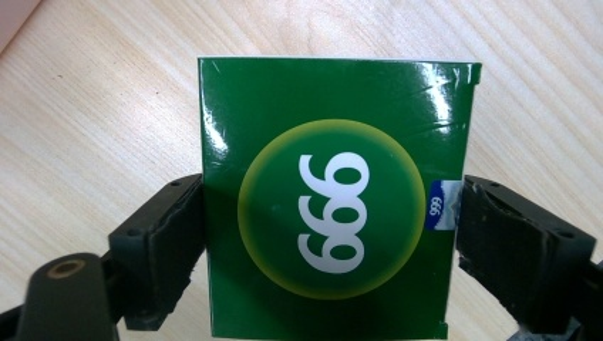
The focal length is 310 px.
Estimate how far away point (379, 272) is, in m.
0.087
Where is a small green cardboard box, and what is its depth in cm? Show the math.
Location: (333, 134)
Edge pixels: (206, 197), (457, 201)
Apparent size = √((457 − 206)² + (201 − 197)²) = 251 px
Real size ≈ 6.9 cm
Distance = focal length × real size / apparent size = 310 × 6.9 / 251 = 8.5 cm
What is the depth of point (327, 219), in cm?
8.4
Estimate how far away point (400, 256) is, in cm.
8.6
